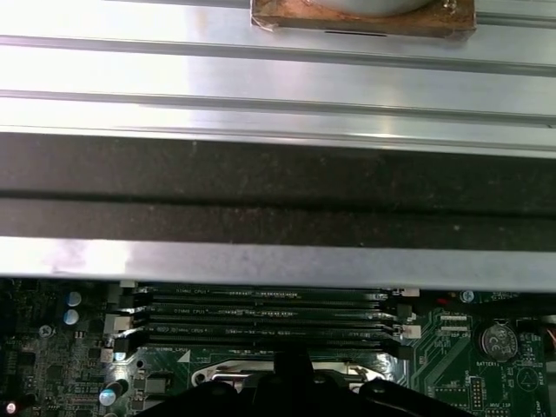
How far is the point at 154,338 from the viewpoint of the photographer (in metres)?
0.18

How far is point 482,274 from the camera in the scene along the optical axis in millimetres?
45

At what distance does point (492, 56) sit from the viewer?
0.809 feet

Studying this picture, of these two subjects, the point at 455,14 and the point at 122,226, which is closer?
the point at 122,226

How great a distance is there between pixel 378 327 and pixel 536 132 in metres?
0.19

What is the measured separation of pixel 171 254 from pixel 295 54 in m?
0.23

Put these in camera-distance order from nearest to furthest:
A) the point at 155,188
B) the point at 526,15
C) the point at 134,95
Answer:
the point at 155,188 < the point at 134,95 < the point at 526,15

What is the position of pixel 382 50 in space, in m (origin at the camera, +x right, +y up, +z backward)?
(0.074, 0.115, -0.242)

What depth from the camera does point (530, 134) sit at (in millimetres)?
243

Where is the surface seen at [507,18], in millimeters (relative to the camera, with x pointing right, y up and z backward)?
(170, 144, -252)

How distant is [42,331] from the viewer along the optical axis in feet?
0.58

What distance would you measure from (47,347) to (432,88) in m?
0.29

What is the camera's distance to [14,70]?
22.4 centimetres

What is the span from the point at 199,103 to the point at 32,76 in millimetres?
110

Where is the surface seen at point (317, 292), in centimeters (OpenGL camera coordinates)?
(2.1, -4.3, -18.8)

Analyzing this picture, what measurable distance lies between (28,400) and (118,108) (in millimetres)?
175

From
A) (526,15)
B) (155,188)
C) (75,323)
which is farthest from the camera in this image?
(526,15)

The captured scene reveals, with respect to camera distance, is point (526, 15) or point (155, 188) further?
point (526, 15)

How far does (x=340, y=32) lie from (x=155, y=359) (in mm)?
240

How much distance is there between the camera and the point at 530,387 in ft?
0.61

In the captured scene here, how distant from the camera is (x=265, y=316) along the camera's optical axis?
0.18 m

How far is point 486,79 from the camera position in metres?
0.24

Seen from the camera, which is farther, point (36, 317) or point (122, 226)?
point (36, 317)
